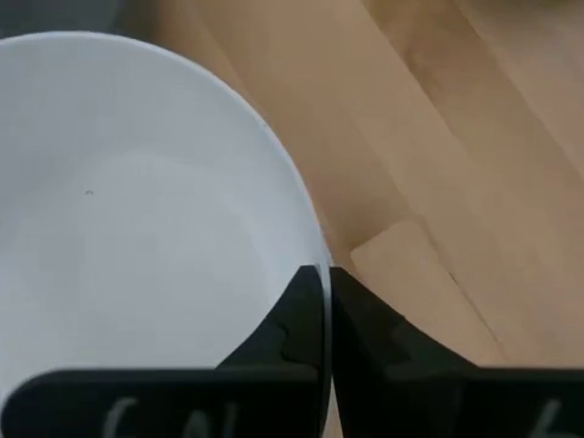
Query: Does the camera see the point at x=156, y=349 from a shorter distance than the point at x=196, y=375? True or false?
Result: false
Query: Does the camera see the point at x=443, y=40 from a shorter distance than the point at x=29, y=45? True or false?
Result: false
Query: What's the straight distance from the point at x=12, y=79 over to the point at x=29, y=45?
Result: approximately 13mm
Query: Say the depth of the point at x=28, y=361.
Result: approximately 141mm
